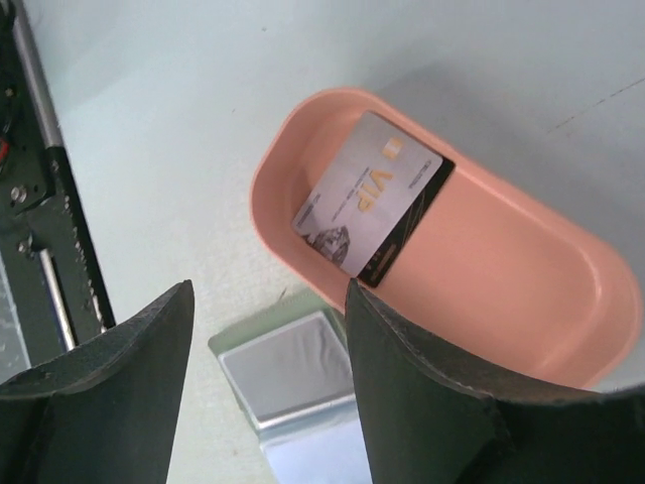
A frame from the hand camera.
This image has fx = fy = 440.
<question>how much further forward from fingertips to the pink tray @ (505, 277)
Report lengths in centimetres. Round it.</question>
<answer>5</answer>
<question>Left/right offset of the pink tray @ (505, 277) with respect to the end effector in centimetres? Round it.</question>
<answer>right by 12</answer>
